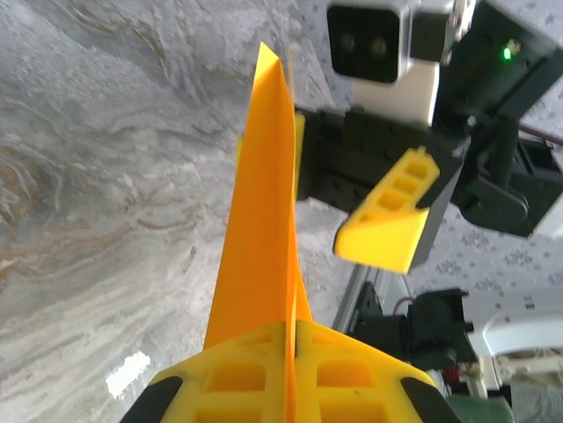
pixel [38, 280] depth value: 17cm.
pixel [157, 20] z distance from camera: 28cm.
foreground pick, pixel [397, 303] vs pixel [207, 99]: Pixel [207, 99].
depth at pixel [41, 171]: 18cm.
